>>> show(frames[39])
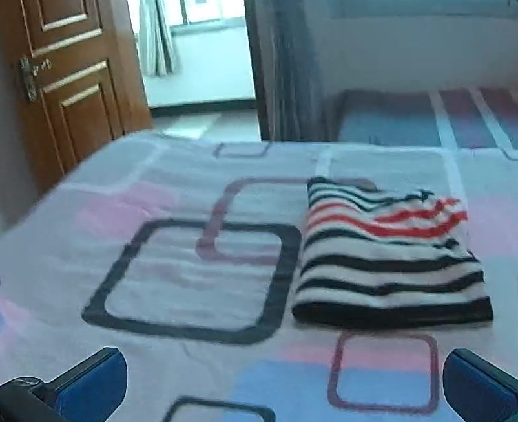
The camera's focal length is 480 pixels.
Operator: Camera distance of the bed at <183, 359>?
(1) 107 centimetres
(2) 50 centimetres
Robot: 2
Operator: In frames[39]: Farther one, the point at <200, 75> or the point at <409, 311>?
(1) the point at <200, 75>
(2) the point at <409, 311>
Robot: 1
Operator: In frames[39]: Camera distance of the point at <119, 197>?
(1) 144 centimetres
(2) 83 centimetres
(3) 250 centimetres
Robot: 2
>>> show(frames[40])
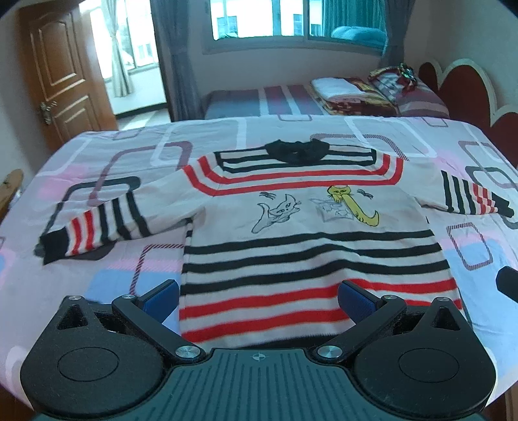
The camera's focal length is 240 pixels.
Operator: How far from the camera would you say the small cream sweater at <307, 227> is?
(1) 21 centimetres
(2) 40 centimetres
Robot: 2
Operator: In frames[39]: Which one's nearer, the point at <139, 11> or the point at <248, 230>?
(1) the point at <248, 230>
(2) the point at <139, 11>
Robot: 1
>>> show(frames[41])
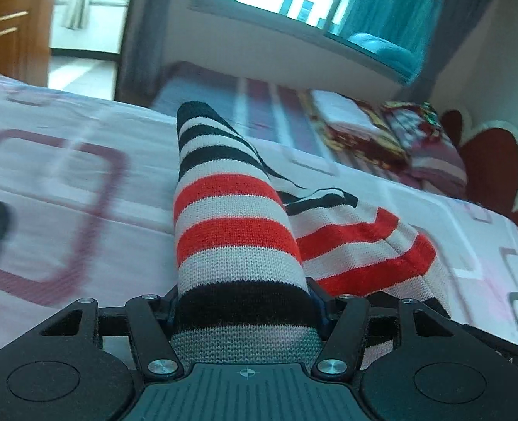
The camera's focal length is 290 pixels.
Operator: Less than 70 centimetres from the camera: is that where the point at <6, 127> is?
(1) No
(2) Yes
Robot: 2
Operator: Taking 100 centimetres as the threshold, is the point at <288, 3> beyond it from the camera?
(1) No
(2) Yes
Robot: 2
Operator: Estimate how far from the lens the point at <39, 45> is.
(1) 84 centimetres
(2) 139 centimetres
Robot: 2
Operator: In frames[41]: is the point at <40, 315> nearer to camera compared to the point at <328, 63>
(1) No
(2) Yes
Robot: 2
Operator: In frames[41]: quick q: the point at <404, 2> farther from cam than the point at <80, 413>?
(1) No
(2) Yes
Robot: 2
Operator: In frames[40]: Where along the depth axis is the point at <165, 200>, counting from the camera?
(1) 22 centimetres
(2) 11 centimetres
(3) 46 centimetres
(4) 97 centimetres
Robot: 3
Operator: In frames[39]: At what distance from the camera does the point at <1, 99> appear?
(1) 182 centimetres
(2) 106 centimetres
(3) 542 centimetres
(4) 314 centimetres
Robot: 1
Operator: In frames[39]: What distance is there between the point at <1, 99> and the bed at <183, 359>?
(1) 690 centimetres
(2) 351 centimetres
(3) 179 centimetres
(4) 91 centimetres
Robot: 3
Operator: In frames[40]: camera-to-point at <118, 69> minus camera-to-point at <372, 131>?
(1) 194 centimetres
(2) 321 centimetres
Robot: 1
